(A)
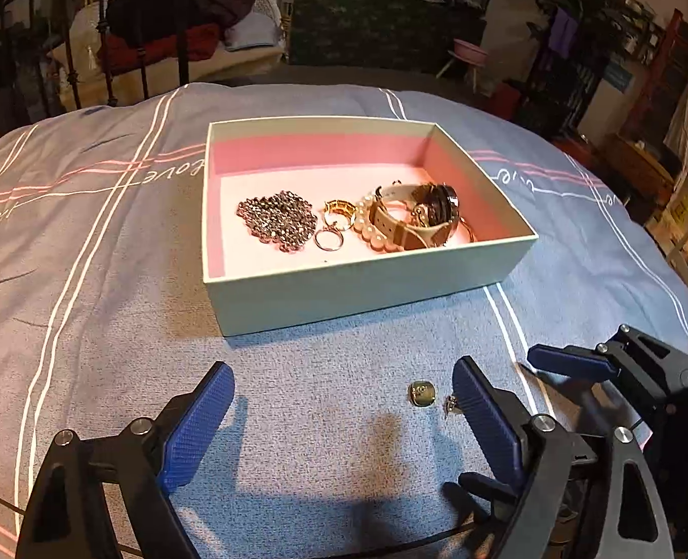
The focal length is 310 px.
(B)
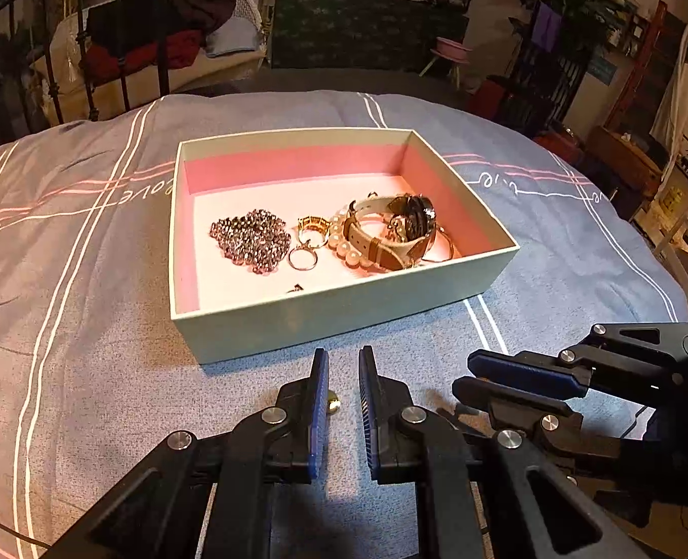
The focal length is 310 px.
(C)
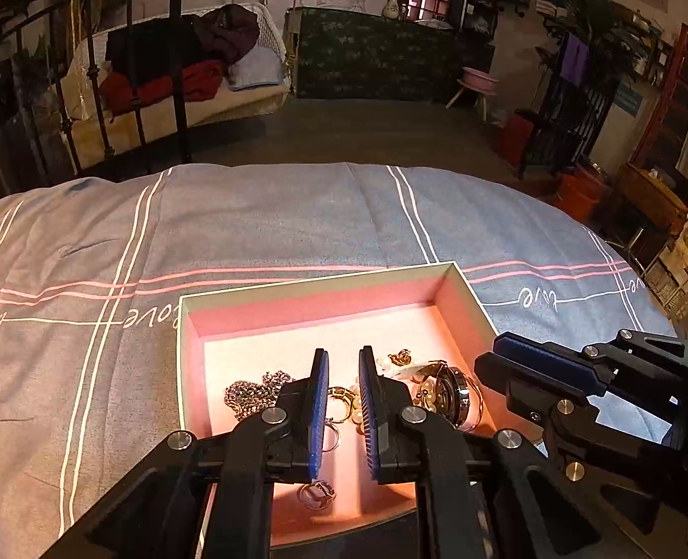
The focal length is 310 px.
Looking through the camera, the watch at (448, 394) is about eighteen centimetres away.
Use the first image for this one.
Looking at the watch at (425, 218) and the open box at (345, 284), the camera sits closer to the open box.
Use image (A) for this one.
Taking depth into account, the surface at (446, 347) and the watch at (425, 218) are ten centimetres apart.
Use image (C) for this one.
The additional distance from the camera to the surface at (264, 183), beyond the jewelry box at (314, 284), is fifteen centimetres.
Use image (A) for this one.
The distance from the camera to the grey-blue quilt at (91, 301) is sixteen centimetres.
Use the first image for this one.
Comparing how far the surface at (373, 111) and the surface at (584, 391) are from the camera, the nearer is the surface at (584, 391).
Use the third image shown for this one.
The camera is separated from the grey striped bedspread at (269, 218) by thirty-one centimetres.
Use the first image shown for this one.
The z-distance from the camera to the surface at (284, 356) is fifteen centimetres.
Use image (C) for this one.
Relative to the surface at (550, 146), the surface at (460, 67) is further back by fifty-nine centimetres.
